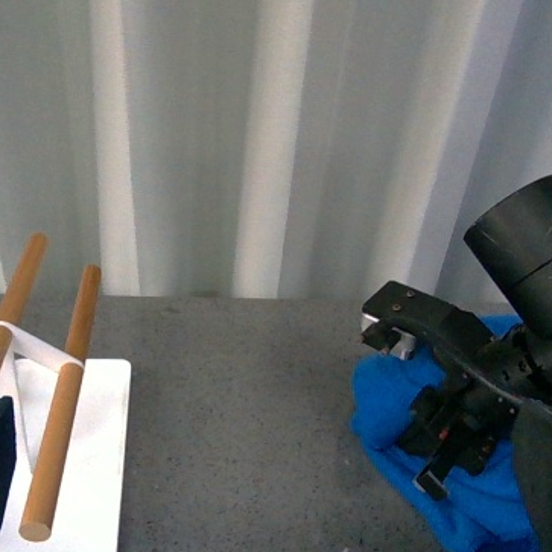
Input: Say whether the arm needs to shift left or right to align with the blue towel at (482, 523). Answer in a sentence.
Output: Relative to my fingers, the blue towel at (482, 523) is on my right.
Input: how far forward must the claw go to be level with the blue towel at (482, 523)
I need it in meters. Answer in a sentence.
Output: The forward distance from the fingertips along the gripper's axis to the blue towel at (482, 523) is 0.159 meters.
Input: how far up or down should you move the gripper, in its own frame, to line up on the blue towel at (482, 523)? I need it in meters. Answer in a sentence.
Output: The gripper's vertical error to the blue towel at (482, 523), expressed in its own frame, is 0.219 meters down.
